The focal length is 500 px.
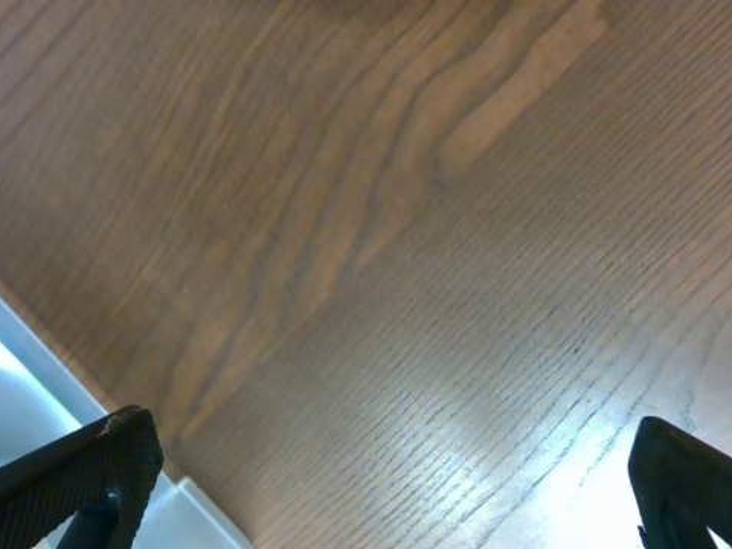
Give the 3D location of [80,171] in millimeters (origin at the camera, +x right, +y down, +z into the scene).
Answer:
(-162, -58, 286)

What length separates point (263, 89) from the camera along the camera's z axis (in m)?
0.255

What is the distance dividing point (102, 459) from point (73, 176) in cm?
25.2

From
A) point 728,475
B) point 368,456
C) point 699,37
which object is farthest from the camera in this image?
point 368,456

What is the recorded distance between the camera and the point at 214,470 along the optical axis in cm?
30.7

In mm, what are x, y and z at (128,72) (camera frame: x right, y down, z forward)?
(-127, -108, 268)

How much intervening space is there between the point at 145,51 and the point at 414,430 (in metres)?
0.250

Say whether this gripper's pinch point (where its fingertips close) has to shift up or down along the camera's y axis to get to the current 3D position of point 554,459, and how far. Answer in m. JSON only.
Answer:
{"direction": "down", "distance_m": 0.066}

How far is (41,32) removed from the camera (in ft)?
0.900

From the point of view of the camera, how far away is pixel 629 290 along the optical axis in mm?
238

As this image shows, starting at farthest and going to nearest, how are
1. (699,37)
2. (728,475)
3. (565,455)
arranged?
(565,455)
(699,37)
(728,475)

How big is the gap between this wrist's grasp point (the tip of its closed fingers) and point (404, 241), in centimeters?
17.0

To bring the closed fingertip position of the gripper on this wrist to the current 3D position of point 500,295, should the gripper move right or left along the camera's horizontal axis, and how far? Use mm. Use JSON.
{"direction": "right", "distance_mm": 65}

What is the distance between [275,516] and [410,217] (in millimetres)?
201

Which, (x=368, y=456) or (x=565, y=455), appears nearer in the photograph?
(x=565, y=455)

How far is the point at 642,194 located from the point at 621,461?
14.0cm

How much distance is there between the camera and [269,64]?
25.2 centimetres

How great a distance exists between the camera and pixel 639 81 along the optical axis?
21.9cm

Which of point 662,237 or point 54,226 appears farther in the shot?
point 54,226

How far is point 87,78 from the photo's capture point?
274 millimetres

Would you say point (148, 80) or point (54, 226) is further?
point (54, 226)

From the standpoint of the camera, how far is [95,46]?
26.9 centimetres

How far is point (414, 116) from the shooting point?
0.796ft

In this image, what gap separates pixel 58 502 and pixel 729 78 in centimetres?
27.7

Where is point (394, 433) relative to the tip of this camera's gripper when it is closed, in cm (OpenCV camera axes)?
(1.2, 5.5, 18.3)

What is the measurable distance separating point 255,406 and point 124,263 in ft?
0.369

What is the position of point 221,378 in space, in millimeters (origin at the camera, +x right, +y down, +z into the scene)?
(-84, 61, 293)
